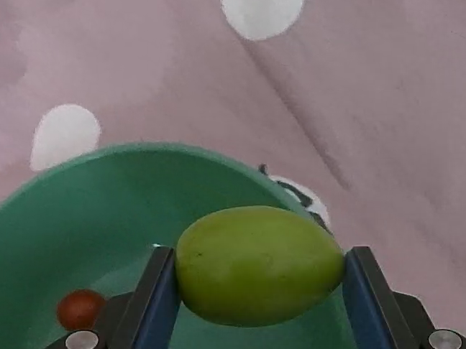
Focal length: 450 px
### Along the image's horizontal, which way should someone push the bright green fruit at column 256, row 265 to move it toward the red tomato at column 80, row 307, left or right?
Left.

### If the arm swaps the places of the red tomato at column 80, row 307 and the bright green fruit at column 256, row 265, which way does the red tomato at column 80, row 307 travel in the image, left or right?
Right.

